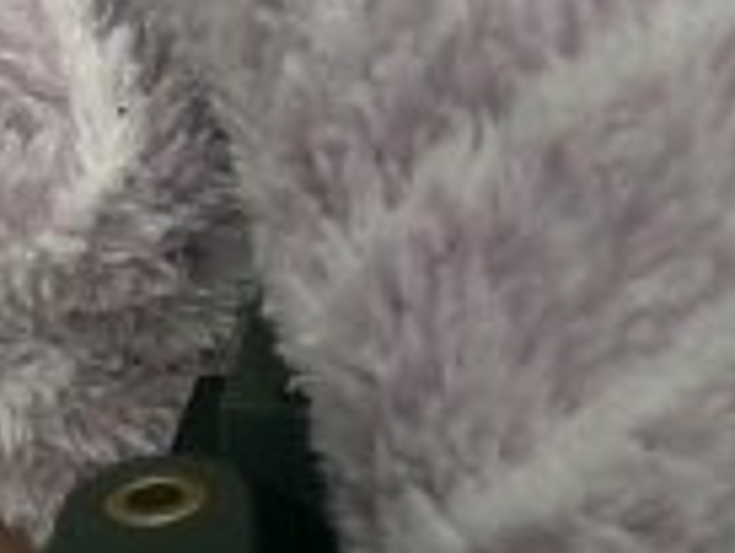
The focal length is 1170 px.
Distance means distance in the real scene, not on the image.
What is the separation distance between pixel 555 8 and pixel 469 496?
0.026 m

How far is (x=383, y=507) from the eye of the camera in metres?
0.065

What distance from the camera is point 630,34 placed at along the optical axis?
0.199ft

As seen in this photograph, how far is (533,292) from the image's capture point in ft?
0.204

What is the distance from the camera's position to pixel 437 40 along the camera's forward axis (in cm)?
6.3

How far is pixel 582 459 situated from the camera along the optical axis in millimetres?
62

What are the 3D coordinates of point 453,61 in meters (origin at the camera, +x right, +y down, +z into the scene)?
(0.005, -0.012, 0.062)

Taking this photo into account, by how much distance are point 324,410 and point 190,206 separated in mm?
17

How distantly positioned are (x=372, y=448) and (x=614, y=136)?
22 mm

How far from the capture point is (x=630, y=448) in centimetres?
6.2

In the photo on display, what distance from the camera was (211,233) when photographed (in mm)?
80

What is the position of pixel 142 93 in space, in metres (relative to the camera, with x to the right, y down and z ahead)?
(-0.014, -0.012, 0.075)

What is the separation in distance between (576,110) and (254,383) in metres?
0.028

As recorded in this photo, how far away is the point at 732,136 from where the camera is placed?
0.061 metres

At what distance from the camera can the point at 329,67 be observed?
65 mm

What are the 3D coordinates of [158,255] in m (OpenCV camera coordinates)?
(-0.014, -0.001, 0.078)

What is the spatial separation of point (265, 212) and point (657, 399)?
25 millimetres
